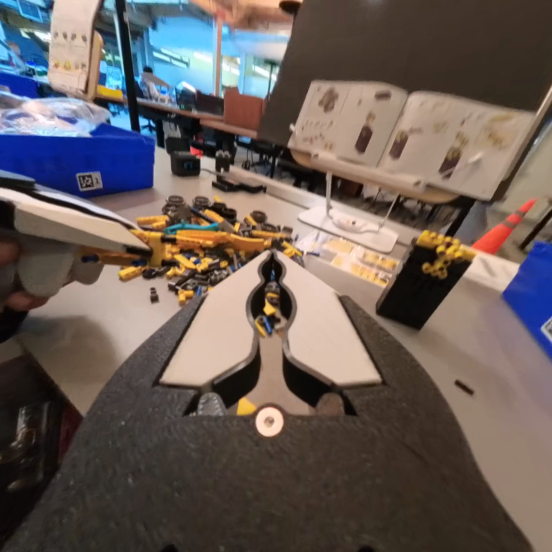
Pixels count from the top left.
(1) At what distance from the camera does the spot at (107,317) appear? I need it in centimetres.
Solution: 22.5 cm.
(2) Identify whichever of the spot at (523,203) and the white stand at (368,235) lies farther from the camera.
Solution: The spot at (523,203).
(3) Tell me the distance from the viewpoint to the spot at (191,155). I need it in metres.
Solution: 0.663 m.
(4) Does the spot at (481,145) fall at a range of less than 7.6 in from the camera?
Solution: No.
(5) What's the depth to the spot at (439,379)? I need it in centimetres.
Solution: 23.7 cm.
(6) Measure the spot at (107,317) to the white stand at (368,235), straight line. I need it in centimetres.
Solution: 51.6 cm.
